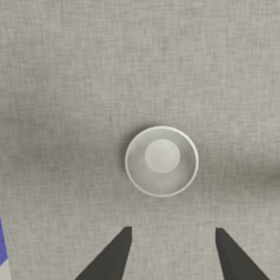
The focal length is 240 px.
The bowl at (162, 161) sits 37 cm from the camera.
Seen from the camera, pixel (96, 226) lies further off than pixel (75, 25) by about 5 cm.
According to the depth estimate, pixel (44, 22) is 36 cm from the camera.
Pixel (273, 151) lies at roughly 35 cm from the camera.
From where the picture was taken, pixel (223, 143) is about 36 cm away.
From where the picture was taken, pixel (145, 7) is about 34 cm away.
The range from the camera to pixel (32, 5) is 35 cm.
